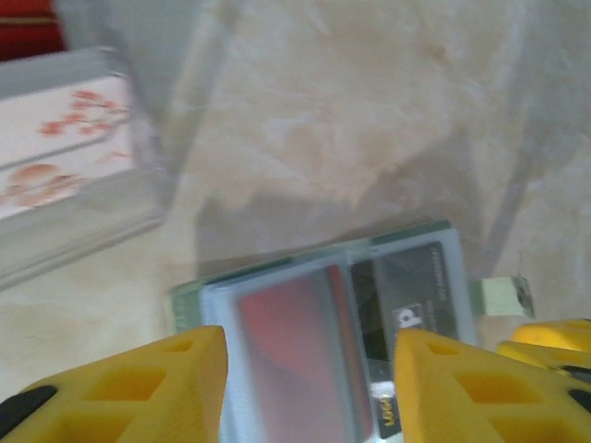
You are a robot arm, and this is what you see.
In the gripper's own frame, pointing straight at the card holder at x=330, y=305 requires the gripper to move down.
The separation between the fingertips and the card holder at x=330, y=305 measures 87 millimeters.
